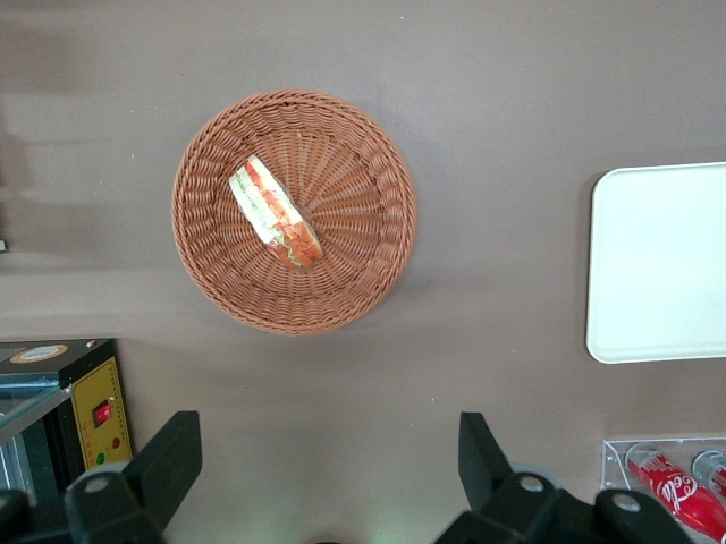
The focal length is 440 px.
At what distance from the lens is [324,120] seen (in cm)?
52.7

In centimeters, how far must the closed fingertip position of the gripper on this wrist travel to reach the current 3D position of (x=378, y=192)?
42.7

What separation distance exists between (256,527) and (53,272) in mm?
480

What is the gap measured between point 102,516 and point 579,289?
61.3 cm

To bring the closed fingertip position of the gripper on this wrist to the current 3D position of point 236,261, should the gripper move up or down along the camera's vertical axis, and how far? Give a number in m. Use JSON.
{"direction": "up", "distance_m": 0.074}

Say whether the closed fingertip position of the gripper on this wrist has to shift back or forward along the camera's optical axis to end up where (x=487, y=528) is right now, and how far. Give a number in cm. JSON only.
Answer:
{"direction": "back", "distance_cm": 8.1}

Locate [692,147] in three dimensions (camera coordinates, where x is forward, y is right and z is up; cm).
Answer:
(55.9, 41.7, 16.6)

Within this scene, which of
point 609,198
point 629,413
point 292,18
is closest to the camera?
point 292,18

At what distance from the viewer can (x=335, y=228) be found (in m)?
0.571

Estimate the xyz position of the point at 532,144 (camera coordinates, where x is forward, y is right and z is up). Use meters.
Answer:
(0.560, 0.213, 0.171)

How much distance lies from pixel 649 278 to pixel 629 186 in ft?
0.423

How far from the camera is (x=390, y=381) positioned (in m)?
0.627

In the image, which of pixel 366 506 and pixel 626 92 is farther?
pixel 366 506

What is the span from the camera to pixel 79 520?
0.302 ft

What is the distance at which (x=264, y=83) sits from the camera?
548 mm

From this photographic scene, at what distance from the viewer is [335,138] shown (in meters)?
0.547

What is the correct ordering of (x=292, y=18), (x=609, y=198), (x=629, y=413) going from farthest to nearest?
(x=629, y=413), (x=609, y=198), (x=292, y=18)

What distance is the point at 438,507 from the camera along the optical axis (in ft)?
2.194

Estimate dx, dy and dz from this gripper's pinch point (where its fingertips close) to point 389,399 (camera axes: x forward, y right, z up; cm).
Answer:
(47.0, 4.6, -12.3)

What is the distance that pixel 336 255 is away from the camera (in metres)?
0.578

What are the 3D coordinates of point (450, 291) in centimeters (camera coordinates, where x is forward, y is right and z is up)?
(60.0, 11.5, -1.9)

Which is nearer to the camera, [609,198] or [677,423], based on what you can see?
[609,198]

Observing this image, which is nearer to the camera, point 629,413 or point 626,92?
point 626,92

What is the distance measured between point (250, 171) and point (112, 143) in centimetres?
19.4

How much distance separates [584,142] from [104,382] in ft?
2.301

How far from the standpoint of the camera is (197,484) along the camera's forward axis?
66.5 cm

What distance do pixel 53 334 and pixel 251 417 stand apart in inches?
11.85
